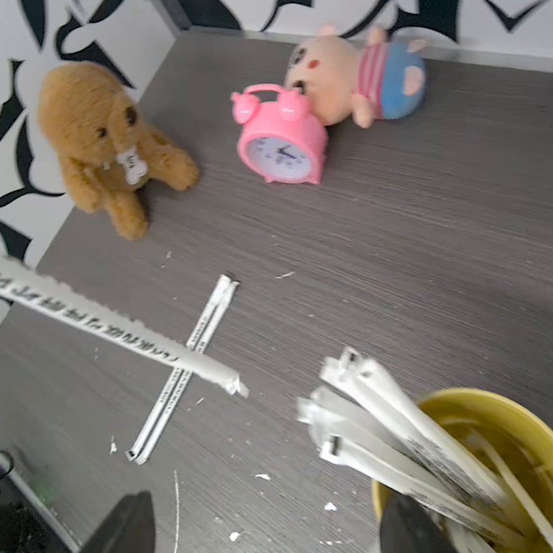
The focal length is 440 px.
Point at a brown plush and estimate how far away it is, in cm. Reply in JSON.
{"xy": [94, 125], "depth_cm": 51.1}
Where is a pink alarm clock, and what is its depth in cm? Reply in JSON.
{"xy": [282, 144], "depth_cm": 52.1}
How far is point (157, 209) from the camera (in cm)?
68.1
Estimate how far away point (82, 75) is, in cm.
50.5
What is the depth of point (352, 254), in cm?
51.9
